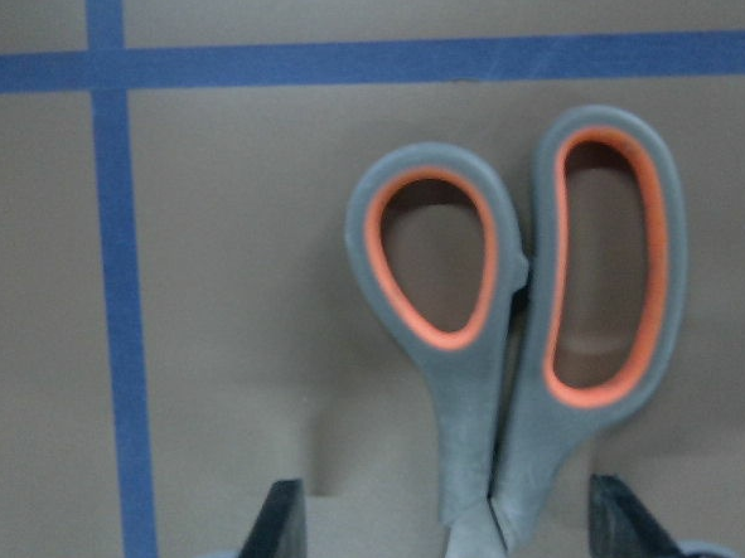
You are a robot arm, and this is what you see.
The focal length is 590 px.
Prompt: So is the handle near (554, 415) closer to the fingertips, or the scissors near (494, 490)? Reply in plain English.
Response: The fingertips lie closer to one of the handle near (554, 415) and the scissors near (494, 490): the scissors.

